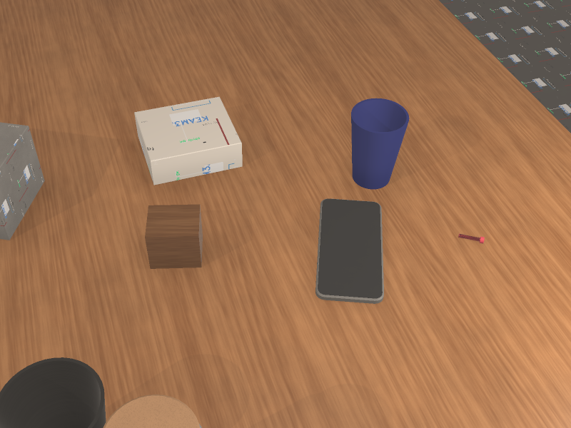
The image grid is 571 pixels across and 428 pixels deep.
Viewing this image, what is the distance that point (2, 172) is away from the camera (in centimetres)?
77.6

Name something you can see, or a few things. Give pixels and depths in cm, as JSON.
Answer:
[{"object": "block", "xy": [174, 236], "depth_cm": 75.4}, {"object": "cup", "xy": [375, 145], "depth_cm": 82.9}]

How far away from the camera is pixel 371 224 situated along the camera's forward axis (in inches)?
32.86

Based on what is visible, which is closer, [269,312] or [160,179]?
[269,312]

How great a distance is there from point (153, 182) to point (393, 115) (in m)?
0.308

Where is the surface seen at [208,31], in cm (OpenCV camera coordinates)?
(-12.5, -29.5, 114.4)

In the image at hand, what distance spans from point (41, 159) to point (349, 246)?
415mm

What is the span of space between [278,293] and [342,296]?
0.070m

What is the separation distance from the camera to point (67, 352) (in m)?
0.710

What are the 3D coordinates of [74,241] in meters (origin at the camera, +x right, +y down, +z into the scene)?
(-0.242, 0.032, 0.815)

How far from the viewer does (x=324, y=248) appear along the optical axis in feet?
2.643

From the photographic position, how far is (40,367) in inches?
22.93

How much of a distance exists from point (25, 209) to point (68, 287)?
134 mm

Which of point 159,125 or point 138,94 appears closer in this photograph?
point 159,125

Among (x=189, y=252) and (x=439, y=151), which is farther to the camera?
(x=439, y=151)

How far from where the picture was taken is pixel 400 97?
1029 mm

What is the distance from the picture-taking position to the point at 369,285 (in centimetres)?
76.9

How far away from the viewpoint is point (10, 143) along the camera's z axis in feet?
2.618
